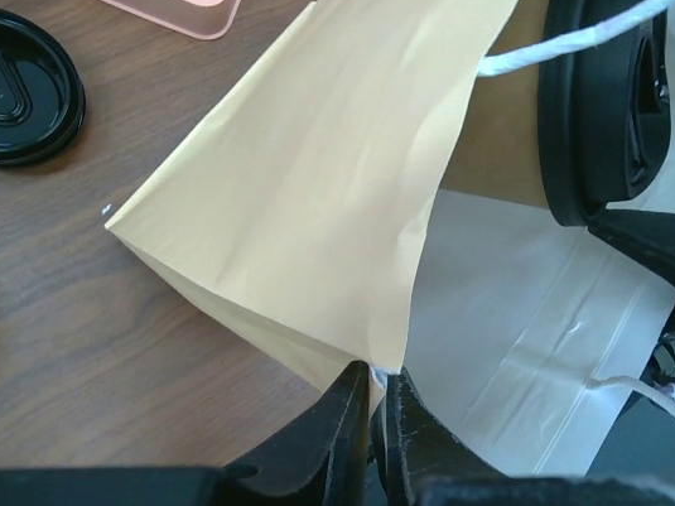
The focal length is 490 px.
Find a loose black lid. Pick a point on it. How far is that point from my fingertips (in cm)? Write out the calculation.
Where the fingertips would meet: at (378, 372), depth ≈ 14.8 cm
Loose black lid: at (25, 85), depth ≈ 29.8 cm
Forward = object depth − fingertip depth = 29.8 − 14.8 = 15.0 cm
Right of the fingertips ≈ -22.5 cm
Down from the fingertips ≈ -15.0 cm
Total distance = √(forward² + right² + down²) = √(15.0² + (-22.5)² + (-15.0)²) = 30.9 cm
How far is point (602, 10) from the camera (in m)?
0.126
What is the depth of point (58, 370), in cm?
32.0
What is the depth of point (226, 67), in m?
0.358
